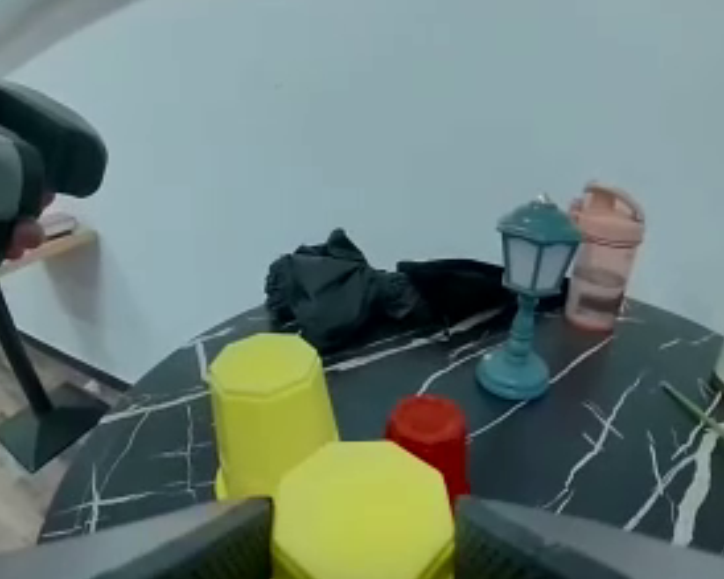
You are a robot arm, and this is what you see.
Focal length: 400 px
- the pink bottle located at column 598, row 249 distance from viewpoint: 17.7 in
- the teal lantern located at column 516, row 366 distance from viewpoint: 14.9 in
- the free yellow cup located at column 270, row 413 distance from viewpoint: 6.0 in
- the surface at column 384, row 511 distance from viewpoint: 4.1 in
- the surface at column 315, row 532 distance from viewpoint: 3.9 in
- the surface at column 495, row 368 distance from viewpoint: 15.1 in
